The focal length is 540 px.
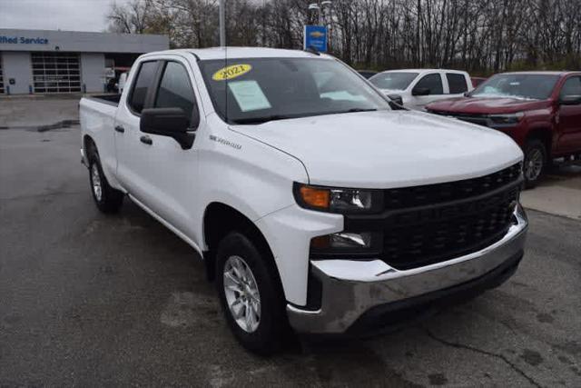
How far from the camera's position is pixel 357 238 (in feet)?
8.92

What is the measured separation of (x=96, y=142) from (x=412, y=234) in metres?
4.42

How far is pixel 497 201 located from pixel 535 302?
138cm

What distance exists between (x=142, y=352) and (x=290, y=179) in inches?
61.2

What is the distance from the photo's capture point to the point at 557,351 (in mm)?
3375

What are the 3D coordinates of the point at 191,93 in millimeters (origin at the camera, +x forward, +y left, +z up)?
(3988, 728, 738)

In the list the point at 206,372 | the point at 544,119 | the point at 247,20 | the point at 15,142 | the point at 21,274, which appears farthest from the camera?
the point at 247,20

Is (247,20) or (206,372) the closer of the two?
(206,372)

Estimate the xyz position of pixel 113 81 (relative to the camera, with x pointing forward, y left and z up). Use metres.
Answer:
(45.09, 14.69, 9.32)

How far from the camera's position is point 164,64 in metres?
4.64

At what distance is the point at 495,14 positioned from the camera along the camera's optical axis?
1250 inches

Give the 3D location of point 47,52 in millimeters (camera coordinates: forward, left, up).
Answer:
(47781, 21300, 12422)

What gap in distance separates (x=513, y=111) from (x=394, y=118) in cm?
480

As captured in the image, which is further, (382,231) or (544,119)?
(544,119)

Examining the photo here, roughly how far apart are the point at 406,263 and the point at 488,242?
2.23ft

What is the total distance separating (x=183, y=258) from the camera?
5133 mm

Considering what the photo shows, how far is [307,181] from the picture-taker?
2.70 m

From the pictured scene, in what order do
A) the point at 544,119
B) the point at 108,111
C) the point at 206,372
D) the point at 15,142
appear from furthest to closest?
the point at 15,142 > the point at 544,119 > the point at 108,111 > the point at 206,372

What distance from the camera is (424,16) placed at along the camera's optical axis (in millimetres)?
36594

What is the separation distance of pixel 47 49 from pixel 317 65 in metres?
48.8

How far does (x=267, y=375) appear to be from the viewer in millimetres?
3146

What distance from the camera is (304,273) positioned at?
2.72 metres

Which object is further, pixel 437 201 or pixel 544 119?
pixel 544 119
